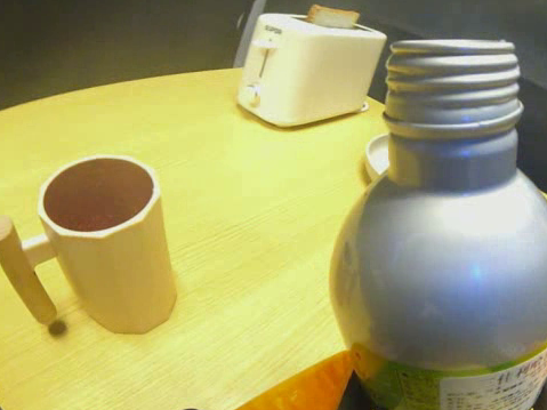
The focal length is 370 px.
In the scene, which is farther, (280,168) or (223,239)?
(280,168)

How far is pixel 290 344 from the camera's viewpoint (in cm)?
25.3

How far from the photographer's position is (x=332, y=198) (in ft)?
1.357

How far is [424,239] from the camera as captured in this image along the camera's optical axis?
2.63 inches

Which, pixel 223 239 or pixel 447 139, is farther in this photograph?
pixel 223 239

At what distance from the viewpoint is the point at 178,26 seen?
0.930 meters

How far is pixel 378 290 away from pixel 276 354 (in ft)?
0.656

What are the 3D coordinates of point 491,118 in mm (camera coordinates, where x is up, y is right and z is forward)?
(19, 39, 59)

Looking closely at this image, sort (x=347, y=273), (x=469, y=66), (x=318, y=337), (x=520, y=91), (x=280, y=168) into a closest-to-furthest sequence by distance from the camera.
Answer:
(x=469, y=66), (x=347, y=273), (x=318, y=337), (x=280, y=168), (x=520, y=91)

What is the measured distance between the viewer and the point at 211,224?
0.365 m

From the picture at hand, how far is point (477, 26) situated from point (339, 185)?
492mm

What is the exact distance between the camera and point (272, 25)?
483mm

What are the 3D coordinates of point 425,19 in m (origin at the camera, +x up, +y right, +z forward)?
(0.453, 0.276, 0.656)

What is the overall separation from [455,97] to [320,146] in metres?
0.469

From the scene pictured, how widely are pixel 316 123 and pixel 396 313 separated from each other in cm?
55.0

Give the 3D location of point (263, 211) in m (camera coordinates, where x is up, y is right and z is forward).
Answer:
(-0.008, -0.011, 0.385)

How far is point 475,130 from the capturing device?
2.33 inches

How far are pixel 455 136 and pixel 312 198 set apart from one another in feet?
1.150

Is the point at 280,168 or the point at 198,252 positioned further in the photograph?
the point at 280,168

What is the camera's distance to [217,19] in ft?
3.216

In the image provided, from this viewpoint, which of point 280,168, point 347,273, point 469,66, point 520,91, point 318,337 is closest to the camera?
point 469,66

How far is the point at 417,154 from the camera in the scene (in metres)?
0.068

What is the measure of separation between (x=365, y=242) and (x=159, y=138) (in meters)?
0.490
